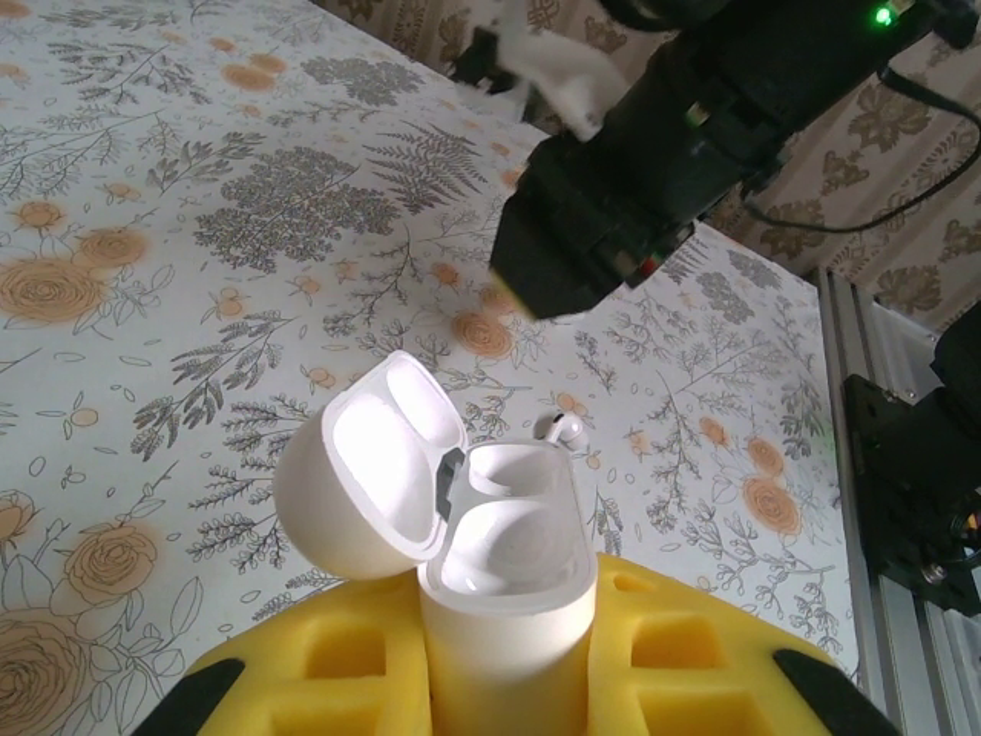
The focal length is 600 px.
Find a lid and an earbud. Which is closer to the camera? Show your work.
Lid: pixel (328, 489), depth ≈ 6.1 cm
Earbud: pixel (567, 430), depth ≈ 33.0 cm
Compare the depths: 6.1 < 33.0
Closer: lid
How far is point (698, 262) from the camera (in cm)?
55.1
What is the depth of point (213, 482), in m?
0.241
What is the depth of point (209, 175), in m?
0.374
